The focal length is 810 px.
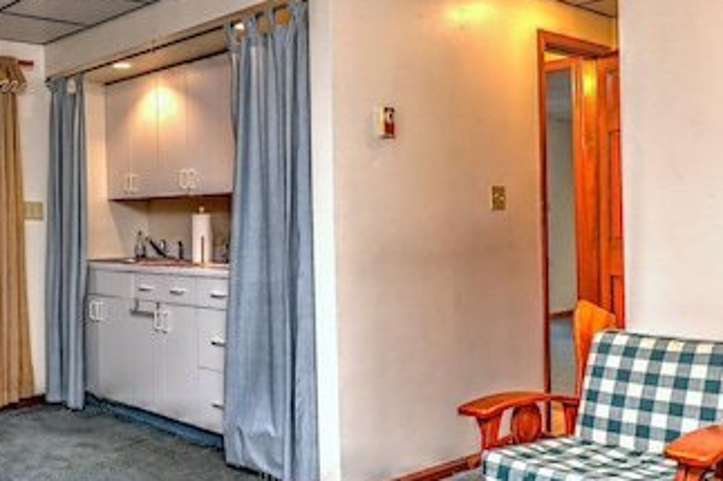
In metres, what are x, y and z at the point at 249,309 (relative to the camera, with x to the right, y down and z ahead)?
(-0.53, 0.33, 3.81)

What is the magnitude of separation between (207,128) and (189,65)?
1.44ft

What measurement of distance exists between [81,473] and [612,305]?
10.9 ft

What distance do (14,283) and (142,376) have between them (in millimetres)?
1060

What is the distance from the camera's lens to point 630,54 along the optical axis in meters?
3.46

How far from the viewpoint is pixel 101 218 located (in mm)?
5302

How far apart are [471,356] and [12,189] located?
117 inches

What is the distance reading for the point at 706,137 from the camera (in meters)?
3.29

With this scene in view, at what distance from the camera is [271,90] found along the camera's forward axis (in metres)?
3.70

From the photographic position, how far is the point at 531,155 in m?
4.52

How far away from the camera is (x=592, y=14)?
16.5 ft

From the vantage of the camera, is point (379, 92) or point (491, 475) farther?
point (379, 92)

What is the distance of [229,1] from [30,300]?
253 centimetres

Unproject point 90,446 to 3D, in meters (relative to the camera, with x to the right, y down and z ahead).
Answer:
(-1.45, 1.11, 4.22)

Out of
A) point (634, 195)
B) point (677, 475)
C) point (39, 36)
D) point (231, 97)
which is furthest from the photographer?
point (39, 36)

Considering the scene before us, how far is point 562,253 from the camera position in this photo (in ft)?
34.6

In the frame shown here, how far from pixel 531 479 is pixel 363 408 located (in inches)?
45.7

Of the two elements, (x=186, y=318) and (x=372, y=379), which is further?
(x=186, y=318)

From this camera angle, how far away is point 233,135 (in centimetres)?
418

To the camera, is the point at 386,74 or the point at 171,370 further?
the point at 171,370

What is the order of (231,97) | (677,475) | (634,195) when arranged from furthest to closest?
(231,97) → (634,195) → (677,475)

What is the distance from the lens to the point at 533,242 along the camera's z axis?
4.54 meters

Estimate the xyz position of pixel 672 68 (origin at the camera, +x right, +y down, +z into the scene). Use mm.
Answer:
(1169, -666, 3356)
